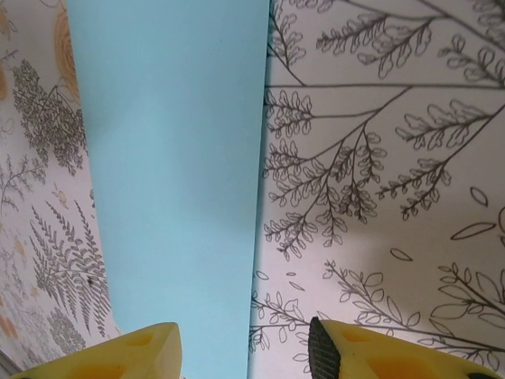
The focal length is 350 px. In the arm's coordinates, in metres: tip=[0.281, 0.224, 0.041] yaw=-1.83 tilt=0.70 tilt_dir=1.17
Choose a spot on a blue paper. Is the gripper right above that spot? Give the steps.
Blue paper: pixel (171, 57)
Going straight down, the gripper lands at: (305, 285)
Offset right in the picture ≈ -0.055 m
Offset up in the picture ≈ 0.071 m
Picture right, in the arm's axes = (cos(yaw), sin(yaw)) = (cos(-1.83), sin(-1.83)) = (-0.256, -0.967)
Picture up, in the arm's axes = (-sin(yaw), cos(yaw)) = (0.967, -0.256)
Move = offset right * picture right + offset up * picture up = -0.055 * (-0.256, -0.967) + 0.071 * (0.967, -0.256) = (0.083, 0.035) m
Target = tip + move = (0.281, 0.224) + (0.083, 0.035) = (0.364, 0.259) m
Distance to move = sqrt(0.083^2 + 0.035^2) = 0.090 m
Lined up (within 0.02 m)? 0.090 >= 0.02, so no
